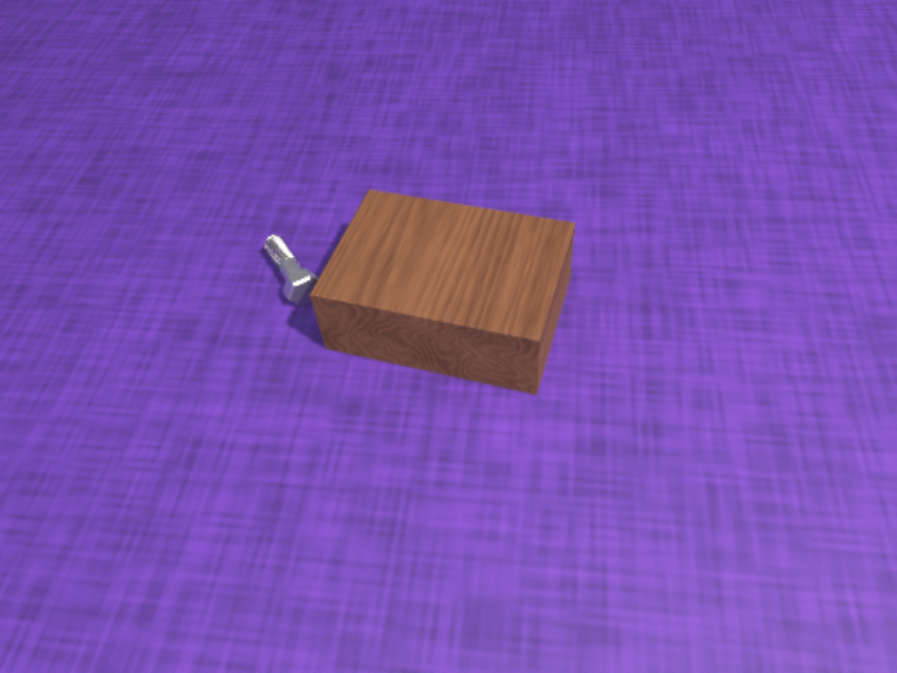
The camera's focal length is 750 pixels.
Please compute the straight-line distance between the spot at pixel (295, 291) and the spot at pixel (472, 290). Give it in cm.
11.0 cm

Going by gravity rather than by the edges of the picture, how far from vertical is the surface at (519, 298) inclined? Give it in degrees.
90°

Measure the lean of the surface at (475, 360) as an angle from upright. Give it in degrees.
0°

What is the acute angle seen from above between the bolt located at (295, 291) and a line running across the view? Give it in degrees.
59°

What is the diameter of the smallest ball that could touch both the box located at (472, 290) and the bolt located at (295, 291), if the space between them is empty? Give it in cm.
1.7 cm

